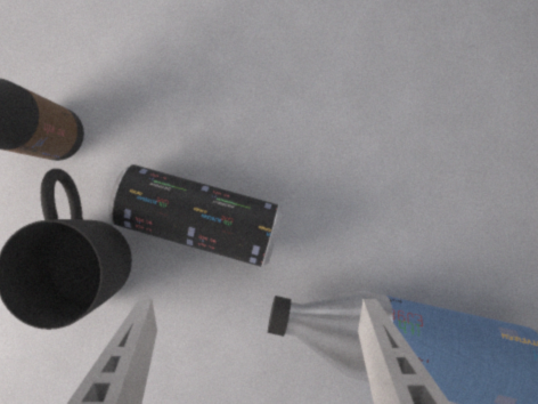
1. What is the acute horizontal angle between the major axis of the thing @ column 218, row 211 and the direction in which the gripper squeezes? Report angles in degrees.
16°
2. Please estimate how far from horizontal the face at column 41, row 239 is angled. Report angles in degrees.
88°
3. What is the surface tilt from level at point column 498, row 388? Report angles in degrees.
14°
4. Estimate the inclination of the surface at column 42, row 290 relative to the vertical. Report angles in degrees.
3°
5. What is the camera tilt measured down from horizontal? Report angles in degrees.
90°
